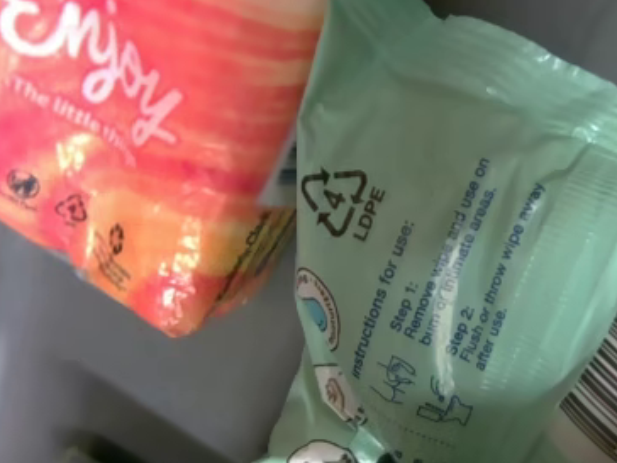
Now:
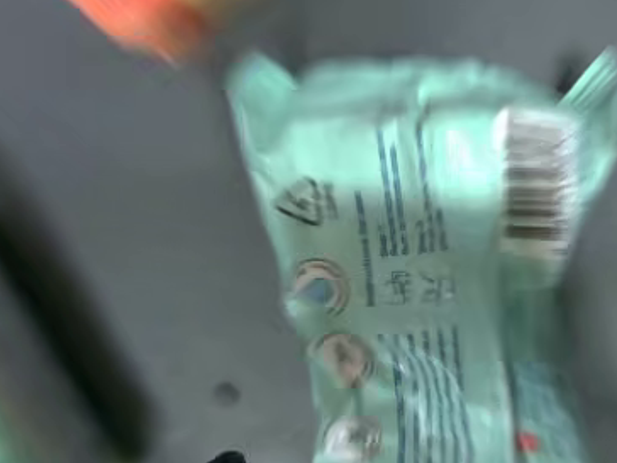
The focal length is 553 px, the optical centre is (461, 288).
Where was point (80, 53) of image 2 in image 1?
hidden
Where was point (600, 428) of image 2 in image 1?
out of view
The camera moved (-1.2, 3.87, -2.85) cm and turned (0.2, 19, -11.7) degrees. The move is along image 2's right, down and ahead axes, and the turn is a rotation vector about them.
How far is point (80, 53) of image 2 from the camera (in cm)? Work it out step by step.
Same point in image 1: hidden, so can't triangulate
Depth by eye: about 11.7 cm
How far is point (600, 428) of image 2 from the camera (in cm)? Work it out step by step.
Same point in image 1: out of view, so can't triangulate
Depth by eye: about 15.5 cm
